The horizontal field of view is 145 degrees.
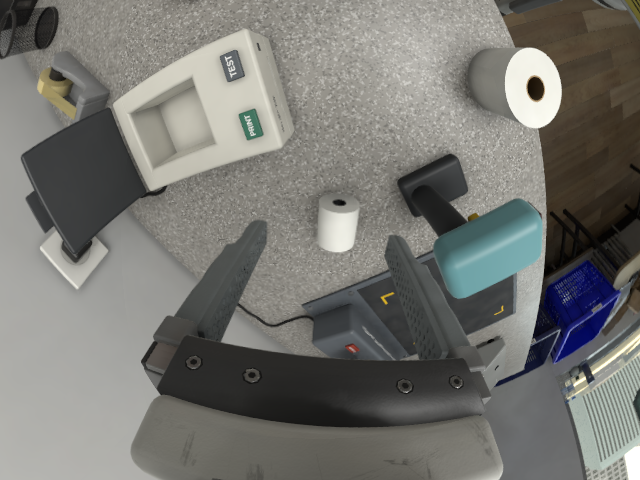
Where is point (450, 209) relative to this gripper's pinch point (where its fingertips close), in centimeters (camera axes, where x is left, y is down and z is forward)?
(-12.5, -3.0, 5.9)

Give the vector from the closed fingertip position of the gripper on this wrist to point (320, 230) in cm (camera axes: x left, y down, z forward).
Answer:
(0.4, -1.1, 14.5)

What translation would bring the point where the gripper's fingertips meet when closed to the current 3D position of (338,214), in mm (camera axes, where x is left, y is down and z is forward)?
(-16, -28, 117)

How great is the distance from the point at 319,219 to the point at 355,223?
1.74 inches

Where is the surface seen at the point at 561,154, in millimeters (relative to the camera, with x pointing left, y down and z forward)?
(-1528, -541, 1012)

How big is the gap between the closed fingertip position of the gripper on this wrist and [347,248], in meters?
0.155

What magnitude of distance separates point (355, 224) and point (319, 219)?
44 mm

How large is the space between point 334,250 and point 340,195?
0.071m

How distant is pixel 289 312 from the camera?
48.1cm

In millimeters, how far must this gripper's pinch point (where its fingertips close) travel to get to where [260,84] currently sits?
140

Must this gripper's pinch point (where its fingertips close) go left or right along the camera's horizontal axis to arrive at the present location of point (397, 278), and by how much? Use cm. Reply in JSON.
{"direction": "right", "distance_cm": 3.8}

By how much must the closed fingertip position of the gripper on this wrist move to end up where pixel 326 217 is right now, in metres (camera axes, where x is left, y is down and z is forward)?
(-0.003, -0.025, 0.125)

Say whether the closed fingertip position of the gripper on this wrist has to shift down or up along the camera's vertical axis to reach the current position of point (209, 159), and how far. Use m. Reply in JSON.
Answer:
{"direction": "up", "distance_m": 0.077}

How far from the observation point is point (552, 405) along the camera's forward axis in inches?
35.97

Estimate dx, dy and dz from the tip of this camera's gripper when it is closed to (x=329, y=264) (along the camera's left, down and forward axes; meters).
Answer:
(-0.010, 0.039, 0.230)

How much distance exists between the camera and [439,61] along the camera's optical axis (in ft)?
0.695

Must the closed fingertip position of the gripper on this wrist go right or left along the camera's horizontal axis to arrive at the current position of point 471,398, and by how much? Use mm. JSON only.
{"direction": "right", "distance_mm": 34}

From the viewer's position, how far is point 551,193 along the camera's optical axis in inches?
46.47

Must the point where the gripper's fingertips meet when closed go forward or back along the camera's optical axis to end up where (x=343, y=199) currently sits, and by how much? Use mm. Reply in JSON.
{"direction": "forward", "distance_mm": 143}

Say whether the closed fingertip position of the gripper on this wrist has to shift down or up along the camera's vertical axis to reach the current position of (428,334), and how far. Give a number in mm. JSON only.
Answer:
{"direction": "down", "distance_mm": 38}
